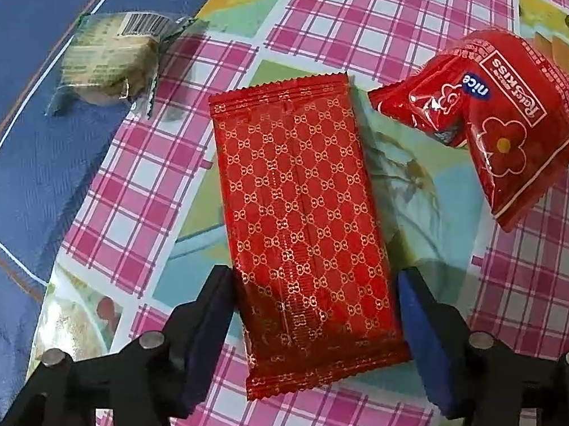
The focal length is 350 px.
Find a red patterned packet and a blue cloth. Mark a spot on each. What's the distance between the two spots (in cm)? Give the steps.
Red patterned packet: at (306, 246), depth: about 11.6 cm
Blue cloth: at (46, 162), depth: about 13.7 cm
Difference across the image: about 13.6 cm
Depth difference = 13.7 - 11.6 = 2.1 cm
Straight-line distance = sqrt(difference across the image^2 + depth difference^2) = sqrt(13.6^2 + 2.1^2) = 13.8 cm
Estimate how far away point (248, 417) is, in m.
0.106
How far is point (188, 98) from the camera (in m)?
0.147
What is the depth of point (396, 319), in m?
0.108
